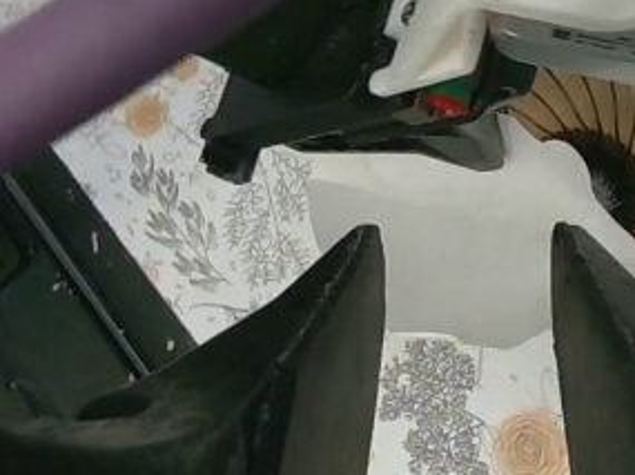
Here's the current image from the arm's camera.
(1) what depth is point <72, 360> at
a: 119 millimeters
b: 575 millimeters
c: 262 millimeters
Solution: b
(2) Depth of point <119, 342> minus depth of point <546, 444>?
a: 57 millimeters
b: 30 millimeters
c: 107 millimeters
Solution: c
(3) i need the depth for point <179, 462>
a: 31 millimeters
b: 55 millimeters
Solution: b
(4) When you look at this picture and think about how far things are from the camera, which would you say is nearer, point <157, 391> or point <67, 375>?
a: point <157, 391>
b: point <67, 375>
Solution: a
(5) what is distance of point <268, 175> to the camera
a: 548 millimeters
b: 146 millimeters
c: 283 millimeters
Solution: a
